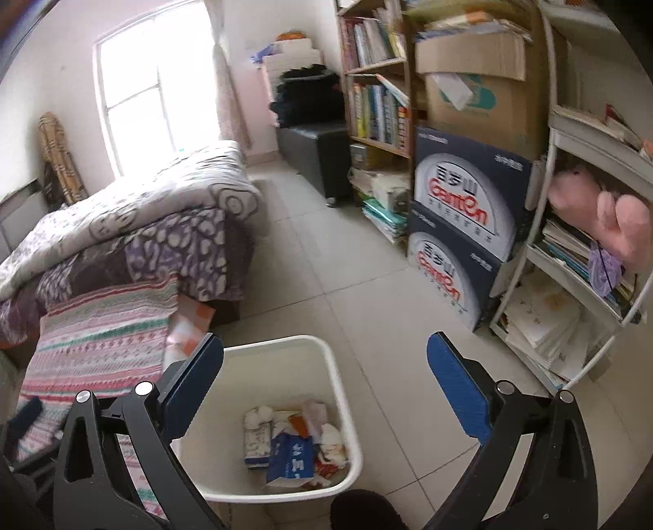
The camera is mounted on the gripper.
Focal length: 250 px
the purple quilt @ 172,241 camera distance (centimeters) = 51.9
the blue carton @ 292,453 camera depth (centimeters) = 34.6
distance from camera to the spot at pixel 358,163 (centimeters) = 106.3
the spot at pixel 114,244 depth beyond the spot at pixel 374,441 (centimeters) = 6.8
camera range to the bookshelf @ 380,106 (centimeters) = 81.2
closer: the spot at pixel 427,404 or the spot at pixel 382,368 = spot at pixel 427,404
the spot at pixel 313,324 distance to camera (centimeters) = 71.1
